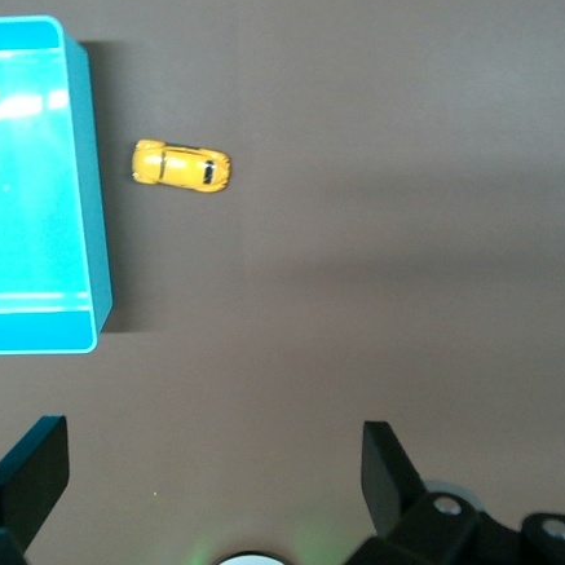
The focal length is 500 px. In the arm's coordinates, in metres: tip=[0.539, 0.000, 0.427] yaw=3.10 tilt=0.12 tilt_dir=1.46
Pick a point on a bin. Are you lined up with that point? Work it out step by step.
Bin: pixel (96, 179)
Going straight down, the gripper lands at: (241, 237)
Gap right in the picture ≈ -0.158 m
Gap up in the picture ≈ 0.071 m
Picture right, in the arm's axes = (cos(yaw), sin(yaw)) = (cos(3.10), sin(3.10)) = (-0.999, 0.042)
Picture up, in the arm's axes = (-sin(yaw), cos(yaw)) = (-0.042, -0.999)
Move = gap right × picture right + gap up × picture up = -0.158 × (-0.999, 0.042) + 0.071 × (-0.042, -0.999) = (0.155, -0.078) m
Target = tip + move = (0.539, 0.000) + (0.155, -0.078) = (0.694, -0.078) m
Distance to move = √(0.155² + (-0.078)²) = 0.174 m
Lined up (within 0.02 m)? 0.174 ≥ 0.02, so no
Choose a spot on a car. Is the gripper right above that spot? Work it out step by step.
Car: pixel (181, 167)
Going straight down, the gripper lands at: (241, 237)
Gap right in the picture ≈ -0.061 m
Gap up in the picture ≈ 0.083 m
Picture right, in the arm's axes = (cos(yaw), sin(yaw)) = (cos(3.10), sin(3.10)) = (-0.999, 0.042)
Picture up, in the arm's axes = (-sin(yaw), cos(yaw)) = (-0.042, -0.999)
Move = gap right × picture right + gap up × picture up = -0.061 × (-0.999, 0.042) + 0.083 × (-0.042, -0.999) = (0.057, -0.085) m
Target = tip + move = (0.539, 0.000) + (0.057, -0.085) = (0.596, -0.085) m
Distance to move = √(0.057² + (-0.085)²) = 0.102 m
Lined up (within 0.02 m)? 0.102 ≥ 0.02, so no
